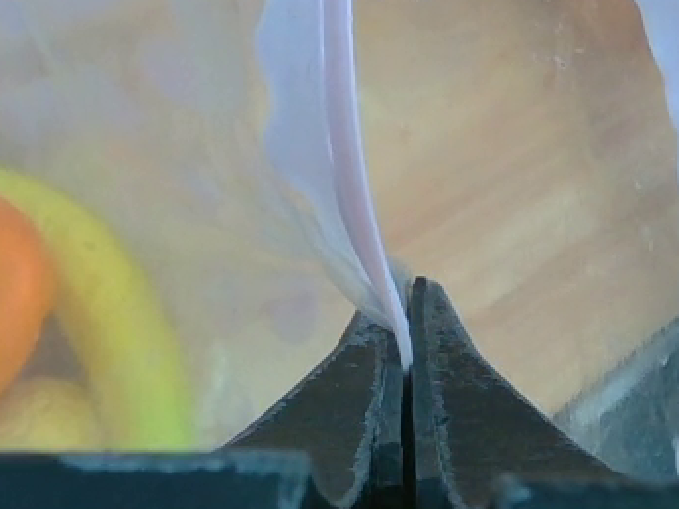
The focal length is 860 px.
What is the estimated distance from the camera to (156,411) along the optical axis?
1.232ft

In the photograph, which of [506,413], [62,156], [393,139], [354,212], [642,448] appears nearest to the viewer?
[506,413]

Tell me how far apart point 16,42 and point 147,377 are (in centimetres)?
15.6

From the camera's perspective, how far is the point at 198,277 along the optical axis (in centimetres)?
39.0

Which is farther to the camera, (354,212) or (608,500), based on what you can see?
(354,212)

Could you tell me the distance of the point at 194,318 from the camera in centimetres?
38.8

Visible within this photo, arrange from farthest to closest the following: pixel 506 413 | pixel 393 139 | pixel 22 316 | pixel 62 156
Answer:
pixel 393 139 → pixel 62 156 → pixel 22 316 → pixel 506 413

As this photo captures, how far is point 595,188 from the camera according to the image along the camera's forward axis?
49.3 cm

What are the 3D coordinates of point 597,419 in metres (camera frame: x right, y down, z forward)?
(0.144, 0.091, 0.469)

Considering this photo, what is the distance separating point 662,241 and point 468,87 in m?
0.157

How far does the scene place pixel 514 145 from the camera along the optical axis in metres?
0.472

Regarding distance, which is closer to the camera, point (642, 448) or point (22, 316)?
point (22, 316)

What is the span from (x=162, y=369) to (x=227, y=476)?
354 millimetres

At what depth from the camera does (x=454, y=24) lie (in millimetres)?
468

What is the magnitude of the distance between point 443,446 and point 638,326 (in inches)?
17.45

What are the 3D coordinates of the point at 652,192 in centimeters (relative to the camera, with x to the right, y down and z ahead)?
(19.3, -3.8, 50.9)

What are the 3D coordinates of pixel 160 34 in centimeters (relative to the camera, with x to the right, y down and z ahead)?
(-8.1, -10.1, 39.2)

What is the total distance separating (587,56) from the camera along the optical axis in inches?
19.87

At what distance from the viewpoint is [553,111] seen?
1.600 ft

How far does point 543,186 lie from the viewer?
0.477 metres

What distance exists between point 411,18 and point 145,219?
0.182m

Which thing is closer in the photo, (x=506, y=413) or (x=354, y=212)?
(x=506, y=413)
